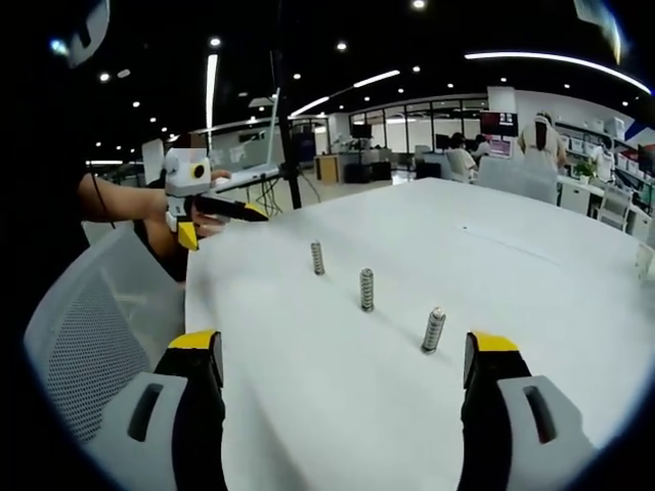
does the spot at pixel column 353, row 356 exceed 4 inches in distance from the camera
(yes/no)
yes
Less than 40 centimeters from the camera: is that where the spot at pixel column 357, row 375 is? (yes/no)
yes
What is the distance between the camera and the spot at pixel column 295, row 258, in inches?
16.4
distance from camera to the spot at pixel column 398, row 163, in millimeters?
5465
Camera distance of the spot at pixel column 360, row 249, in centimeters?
42.5
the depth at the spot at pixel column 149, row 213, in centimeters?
28.2
